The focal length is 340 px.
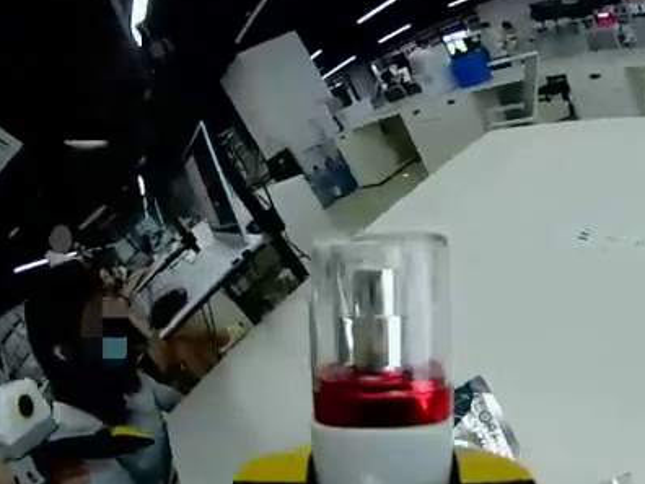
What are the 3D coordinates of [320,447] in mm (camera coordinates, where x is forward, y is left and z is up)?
(82, 3, -55)

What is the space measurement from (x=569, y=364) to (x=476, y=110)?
2.458 meters

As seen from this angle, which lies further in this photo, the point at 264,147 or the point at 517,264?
the point at 264,147

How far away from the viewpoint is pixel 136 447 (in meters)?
0.268

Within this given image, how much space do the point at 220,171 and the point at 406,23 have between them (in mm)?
5794

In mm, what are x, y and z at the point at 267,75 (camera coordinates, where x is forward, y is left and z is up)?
(4274, 820, 2278)

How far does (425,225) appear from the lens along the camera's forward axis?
0.619 metres

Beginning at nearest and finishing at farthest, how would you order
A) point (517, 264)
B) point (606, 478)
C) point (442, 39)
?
point (606, 478)
point (517, 264)
point (442, 39)

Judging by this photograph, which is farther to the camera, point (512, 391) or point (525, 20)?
point (525, 20)

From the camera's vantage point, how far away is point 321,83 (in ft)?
14.947

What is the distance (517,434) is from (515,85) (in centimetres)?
269.8

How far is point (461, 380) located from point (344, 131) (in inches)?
143.90

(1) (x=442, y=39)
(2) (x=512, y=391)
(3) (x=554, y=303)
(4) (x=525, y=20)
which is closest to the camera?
(2) (x=512, y=391)

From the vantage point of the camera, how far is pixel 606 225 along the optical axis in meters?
0.337

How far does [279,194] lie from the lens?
7.109ft

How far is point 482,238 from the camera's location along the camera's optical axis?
1.568 feet

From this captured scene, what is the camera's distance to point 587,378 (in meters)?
0.204

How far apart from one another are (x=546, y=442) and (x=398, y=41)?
6.128m

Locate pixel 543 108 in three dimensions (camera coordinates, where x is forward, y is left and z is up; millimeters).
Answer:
(2385, -1822, 1269)

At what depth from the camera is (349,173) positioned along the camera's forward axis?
4.153m

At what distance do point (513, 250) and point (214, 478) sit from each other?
50.8cm

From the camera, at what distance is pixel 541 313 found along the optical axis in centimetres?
29.4

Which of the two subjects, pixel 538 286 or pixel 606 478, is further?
pixel 538 286
